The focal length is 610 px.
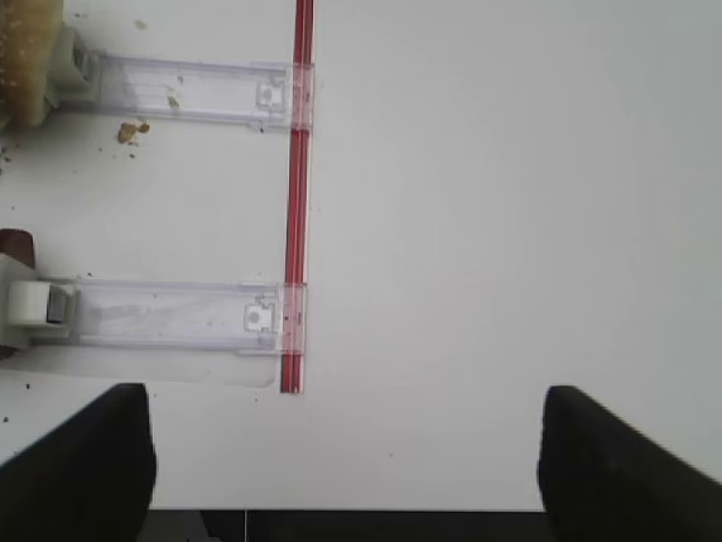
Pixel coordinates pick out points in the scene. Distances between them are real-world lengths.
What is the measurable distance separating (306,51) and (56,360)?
0.22m

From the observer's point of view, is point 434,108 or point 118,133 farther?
point 434,108

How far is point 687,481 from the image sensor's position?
0.08 m

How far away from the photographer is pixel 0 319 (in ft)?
0.86

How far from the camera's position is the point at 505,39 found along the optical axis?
37.7 centimetres

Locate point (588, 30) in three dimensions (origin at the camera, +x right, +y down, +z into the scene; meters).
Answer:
(0.141, -0.149, 0.386)

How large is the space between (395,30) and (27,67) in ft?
0.67

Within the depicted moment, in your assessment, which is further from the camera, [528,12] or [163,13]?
[528,12]

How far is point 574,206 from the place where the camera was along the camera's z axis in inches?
14.24

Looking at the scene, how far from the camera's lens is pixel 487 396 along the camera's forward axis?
0.33 m

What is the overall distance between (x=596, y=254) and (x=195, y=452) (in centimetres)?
24.5

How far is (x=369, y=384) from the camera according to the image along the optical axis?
12.86 inches

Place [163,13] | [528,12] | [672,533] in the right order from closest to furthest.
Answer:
[672,533] < [163,13] < [528,12]

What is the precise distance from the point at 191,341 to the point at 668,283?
0.882 feet

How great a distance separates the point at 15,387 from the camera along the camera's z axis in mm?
304

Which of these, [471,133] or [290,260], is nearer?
[290,260]

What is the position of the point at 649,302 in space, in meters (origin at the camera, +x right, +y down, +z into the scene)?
(0.163, 0.018, 0.356)

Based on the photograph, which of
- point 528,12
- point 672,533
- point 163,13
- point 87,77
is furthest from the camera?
point 528,12

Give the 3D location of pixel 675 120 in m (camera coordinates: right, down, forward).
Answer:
(0.191, -0.092, 0.381)

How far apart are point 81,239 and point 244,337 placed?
0.327 ft

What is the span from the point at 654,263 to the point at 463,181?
4.70 inches

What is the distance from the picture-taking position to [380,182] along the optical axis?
1.146ft

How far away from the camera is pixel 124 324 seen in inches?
12.45
